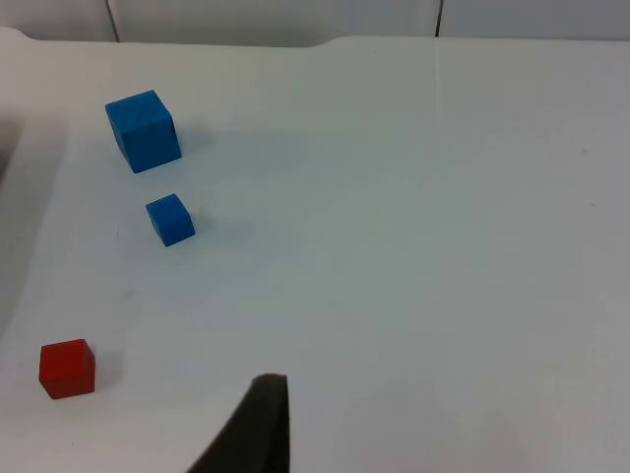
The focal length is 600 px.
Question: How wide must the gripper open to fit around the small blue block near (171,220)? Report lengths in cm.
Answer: roughly 3.2 cm

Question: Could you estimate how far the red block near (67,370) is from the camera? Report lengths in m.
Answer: roughly 0.413 m

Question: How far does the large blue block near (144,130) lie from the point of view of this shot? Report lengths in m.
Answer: roughly 0.549 m

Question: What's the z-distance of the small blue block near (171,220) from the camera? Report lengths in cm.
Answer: roughly 50.7 cm

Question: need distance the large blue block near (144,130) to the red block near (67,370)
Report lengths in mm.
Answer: roughly 235 mm

